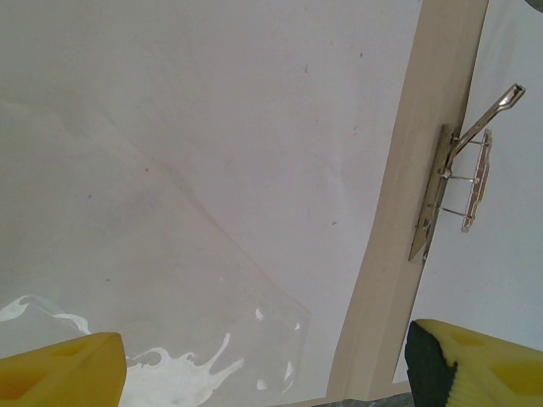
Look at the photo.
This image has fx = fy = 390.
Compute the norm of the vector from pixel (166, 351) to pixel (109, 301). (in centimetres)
approximately 4.2 centimetres
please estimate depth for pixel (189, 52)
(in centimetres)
approximately 17.5 centimetres
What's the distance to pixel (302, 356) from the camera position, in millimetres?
approximately 247 millimetres
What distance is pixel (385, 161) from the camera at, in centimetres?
approximately 25.0 centimetres
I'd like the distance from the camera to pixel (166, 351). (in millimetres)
approximately 198 millimetres
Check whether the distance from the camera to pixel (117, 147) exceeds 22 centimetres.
no
